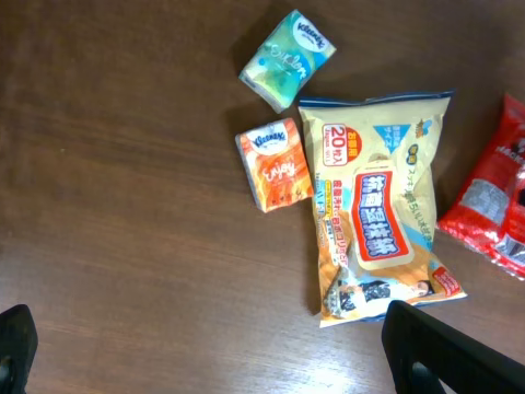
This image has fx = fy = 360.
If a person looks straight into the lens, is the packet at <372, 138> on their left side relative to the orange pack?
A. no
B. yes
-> B
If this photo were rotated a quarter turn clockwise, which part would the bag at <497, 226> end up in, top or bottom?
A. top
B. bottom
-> B
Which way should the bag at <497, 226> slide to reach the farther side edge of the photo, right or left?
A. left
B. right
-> A
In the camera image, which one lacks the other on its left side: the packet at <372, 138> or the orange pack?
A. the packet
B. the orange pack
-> B
